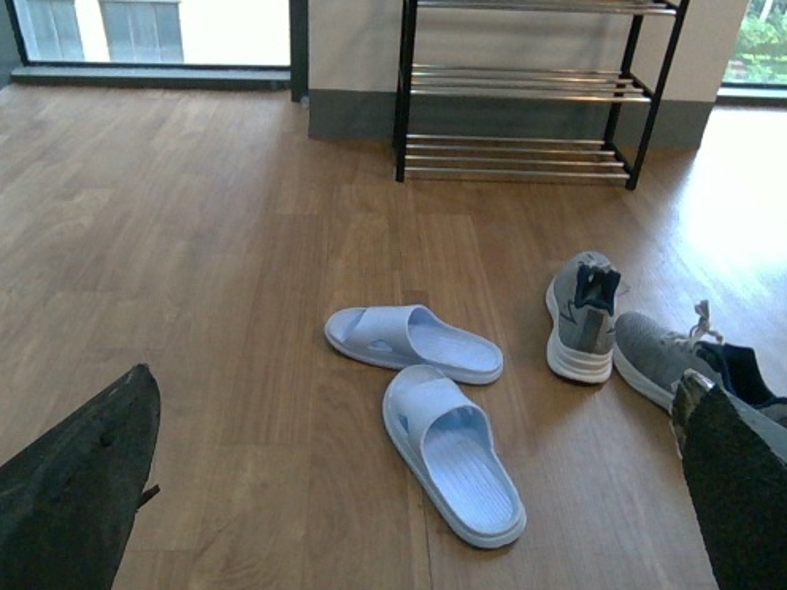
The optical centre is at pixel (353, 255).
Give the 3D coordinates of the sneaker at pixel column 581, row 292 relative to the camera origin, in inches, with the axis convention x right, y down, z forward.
(11.8, 1.9, 32.7)
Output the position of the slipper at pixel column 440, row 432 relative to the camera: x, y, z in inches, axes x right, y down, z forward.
(3.9, 8.0, 28.6)
